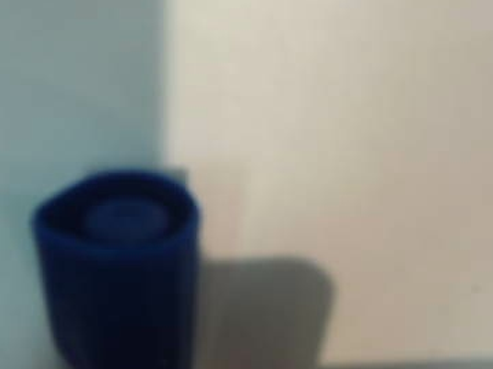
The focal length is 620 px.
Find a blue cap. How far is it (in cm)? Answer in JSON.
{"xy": [117, 236], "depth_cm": 7.0}
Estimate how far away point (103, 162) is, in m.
0.07
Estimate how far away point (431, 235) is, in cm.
7.8
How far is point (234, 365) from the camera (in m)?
0.09
